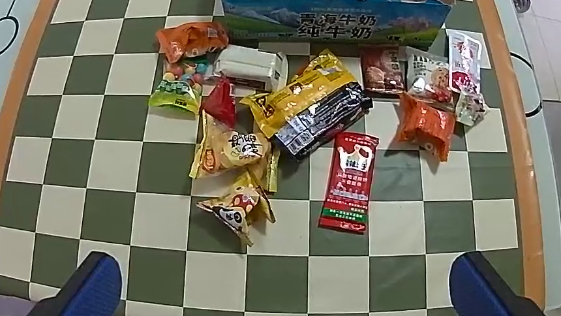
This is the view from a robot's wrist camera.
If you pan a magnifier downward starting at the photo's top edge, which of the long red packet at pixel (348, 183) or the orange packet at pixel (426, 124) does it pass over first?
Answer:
the orange packet
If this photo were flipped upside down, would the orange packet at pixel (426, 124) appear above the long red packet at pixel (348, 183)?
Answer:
no
